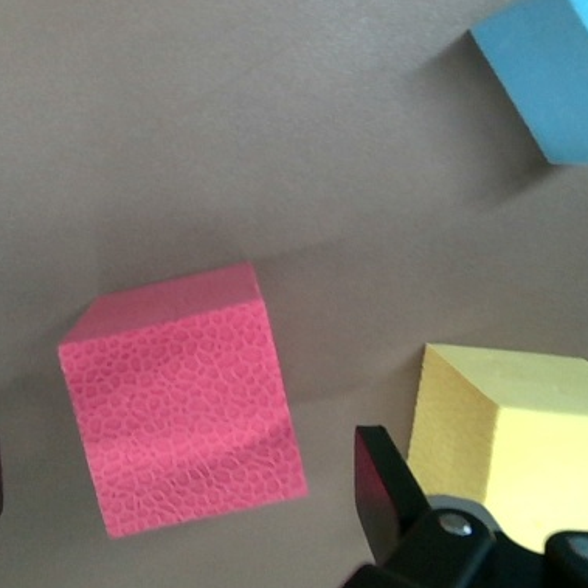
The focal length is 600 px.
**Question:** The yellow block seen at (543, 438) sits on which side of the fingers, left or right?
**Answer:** right

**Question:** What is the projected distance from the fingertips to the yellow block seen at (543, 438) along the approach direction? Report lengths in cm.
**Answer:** 0.9 cm

